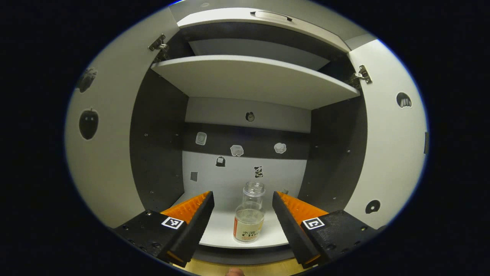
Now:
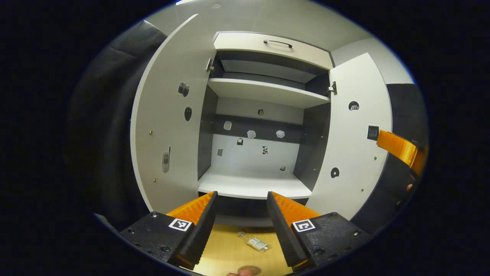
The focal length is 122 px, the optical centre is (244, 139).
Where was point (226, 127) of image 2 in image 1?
[198, 141]
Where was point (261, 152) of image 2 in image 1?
[253, 176]
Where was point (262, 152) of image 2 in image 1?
[254, 176]
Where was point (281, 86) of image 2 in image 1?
[283, 64]
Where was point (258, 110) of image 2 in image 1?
[247, 114]
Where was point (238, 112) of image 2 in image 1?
[217, 118]
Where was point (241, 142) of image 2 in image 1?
[222, 163]
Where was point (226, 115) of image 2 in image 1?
[199, 124]
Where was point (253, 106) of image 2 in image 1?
[239, 108]
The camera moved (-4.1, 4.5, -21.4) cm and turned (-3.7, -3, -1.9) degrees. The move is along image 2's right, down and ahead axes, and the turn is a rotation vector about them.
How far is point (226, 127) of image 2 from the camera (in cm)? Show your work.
Same point in image 1: (198, 141)
Lens distortion: small
Corrected for the turn = (198, 141) rotated by (3.7, 3, 1.9) degrees = (205, 132)
Parallax in x = 205 - 226 = -21 px
Pixels from centre = 205 - 244 = -39 px
Depth = (focal length * move right - pixels from centre * move ahead) / parallax = (122 * (-4.1) - (-39) * (-21.4)) / (-21) = (-500.2 - 834.6) / (-21) = -1334.8 / (-21) = 63.6 cm
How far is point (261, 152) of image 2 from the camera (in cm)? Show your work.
Same point in image 1: (253, 176)
Lens distortion: too large to triangulate
Depth: about 63.7 cm
